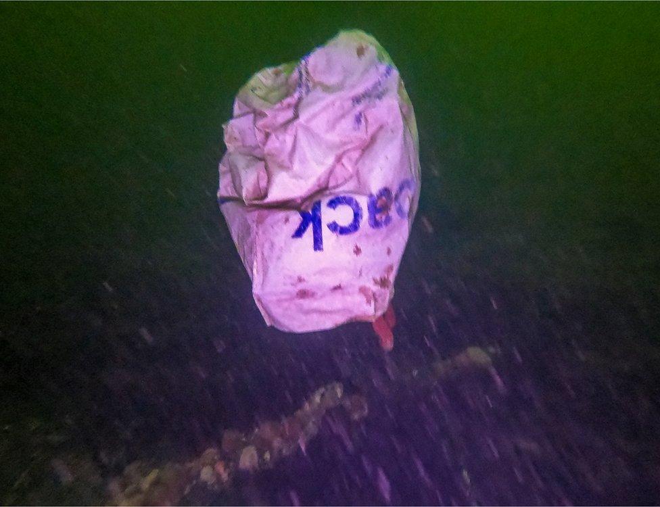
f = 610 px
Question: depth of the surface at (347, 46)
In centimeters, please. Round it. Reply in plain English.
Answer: The surface at (347, 46) sits about 77 centimetres away.

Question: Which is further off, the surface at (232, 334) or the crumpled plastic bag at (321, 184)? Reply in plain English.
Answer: The more distant is the surface at (232, 334).

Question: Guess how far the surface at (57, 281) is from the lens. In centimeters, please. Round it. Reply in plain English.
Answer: Roughly 98 centimetres from the viewpoint.

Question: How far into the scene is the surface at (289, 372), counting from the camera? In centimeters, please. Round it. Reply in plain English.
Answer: 87 centimetres or so.

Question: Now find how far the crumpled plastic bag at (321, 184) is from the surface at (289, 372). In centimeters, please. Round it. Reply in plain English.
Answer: About 29 centimetres apart.

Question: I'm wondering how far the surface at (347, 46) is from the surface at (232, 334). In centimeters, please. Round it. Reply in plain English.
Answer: About 44 centimetres.

